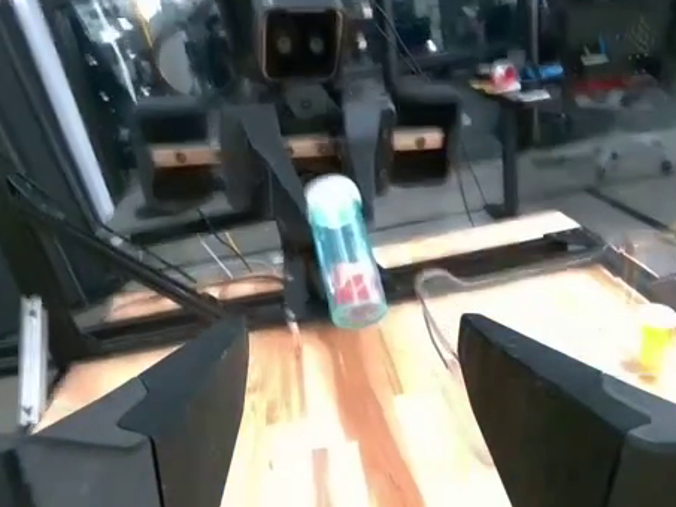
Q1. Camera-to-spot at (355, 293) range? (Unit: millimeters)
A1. 183 mm

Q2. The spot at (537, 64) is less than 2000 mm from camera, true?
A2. no

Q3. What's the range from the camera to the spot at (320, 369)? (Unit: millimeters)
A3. 547 mm

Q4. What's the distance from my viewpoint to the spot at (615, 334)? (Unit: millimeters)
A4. 519 mm

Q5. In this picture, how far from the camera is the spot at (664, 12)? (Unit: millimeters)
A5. 2014 mm

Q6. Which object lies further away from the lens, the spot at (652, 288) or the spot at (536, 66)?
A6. the spot at (536, 66)

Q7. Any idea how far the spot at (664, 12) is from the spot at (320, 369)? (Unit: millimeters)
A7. 2287 mm

